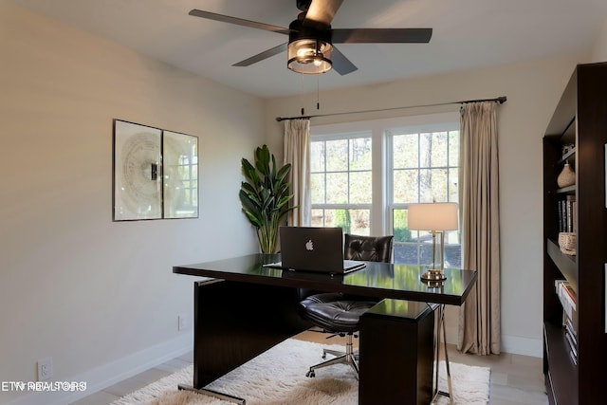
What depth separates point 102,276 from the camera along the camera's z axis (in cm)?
292

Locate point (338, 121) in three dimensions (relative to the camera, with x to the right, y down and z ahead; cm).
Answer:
(37, -86, 432)

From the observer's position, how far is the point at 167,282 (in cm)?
346

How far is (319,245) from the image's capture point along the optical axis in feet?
7.52

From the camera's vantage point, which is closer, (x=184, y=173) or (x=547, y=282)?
(x=547, y=282)

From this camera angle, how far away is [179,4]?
243 centimetres

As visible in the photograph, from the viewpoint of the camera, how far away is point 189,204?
368cm

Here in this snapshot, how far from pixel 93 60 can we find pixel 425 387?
3.05 meters

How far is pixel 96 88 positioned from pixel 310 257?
1980 mm

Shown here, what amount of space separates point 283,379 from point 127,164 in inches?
78.3

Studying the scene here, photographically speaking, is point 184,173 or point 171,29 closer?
point 171,29

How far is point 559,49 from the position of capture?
3176mm

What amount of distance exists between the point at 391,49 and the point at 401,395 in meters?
2.47

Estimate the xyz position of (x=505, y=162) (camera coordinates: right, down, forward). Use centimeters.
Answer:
(179, -35, 357)

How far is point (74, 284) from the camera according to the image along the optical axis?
2.74 meters

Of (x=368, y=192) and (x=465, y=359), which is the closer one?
(x=465, y=359)

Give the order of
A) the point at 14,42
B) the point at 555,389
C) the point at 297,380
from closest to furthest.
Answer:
the point at 555,389 → the point at 14,42 → the point at 297,380

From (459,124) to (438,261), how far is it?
1.29 meters

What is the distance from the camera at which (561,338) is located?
101 inches

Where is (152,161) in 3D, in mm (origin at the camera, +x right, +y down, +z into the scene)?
(-1237, -334, 3301)

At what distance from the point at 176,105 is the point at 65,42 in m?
1.00

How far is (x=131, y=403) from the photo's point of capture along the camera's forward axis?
256 cm

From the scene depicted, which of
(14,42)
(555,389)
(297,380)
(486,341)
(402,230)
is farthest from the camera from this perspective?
(402,230)
